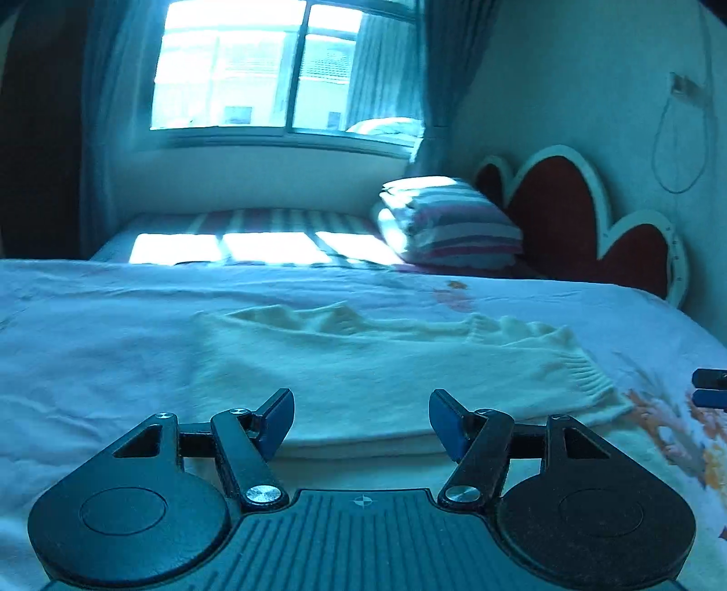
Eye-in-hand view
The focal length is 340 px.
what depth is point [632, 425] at About 10.3 in.
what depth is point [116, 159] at About 51.9 in.
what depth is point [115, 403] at About 8.2 in.
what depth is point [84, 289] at About 12.7 in.
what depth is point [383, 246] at About 57.4 in.
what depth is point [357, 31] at About 69.1 in.
